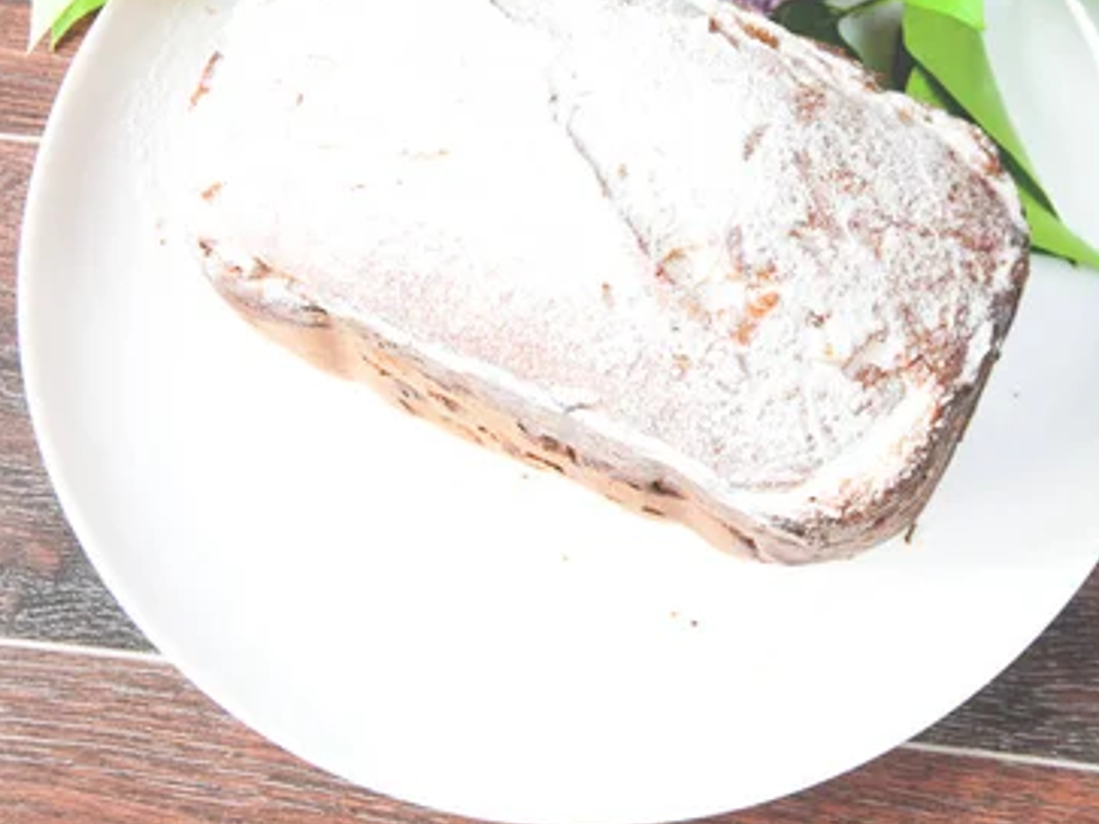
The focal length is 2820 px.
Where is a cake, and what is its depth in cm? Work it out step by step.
Pixel: (603, 222)
Endpoints: (216, 46), (979, 392)
Size in pixels = sqrt((979 - 216)^2 + (392 - 46)^2) = 838 px
Actual size ≈ 18.0 cm
Distance from the camera = focal length * actual size / size in pixels = 2820 * 18.0 / 838 = 60.6 cm
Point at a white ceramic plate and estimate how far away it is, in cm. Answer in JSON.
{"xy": [513, 558], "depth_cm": 68.6}
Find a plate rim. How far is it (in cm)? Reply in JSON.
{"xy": [116, 583], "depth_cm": 67.1}
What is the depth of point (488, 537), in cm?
68.7
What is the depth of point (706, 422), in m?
0.601
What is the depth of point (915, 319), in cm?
60.0
